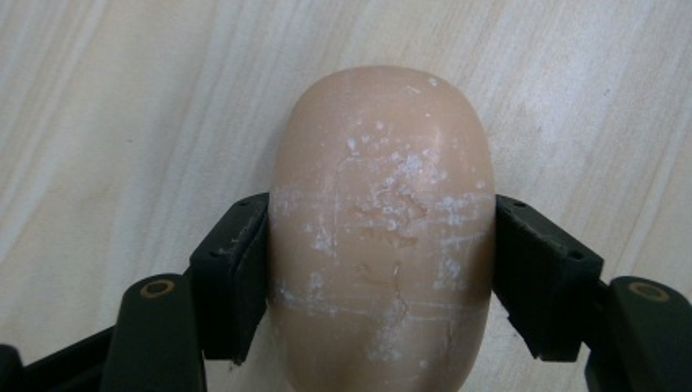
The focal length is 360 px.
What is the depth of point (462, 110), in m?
0.082
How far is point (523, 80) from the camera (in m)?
0.109
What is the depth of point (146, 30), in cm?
11.0
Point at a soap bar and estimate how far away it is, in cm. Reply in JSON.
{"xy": [382, 193], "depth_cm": 7.3}
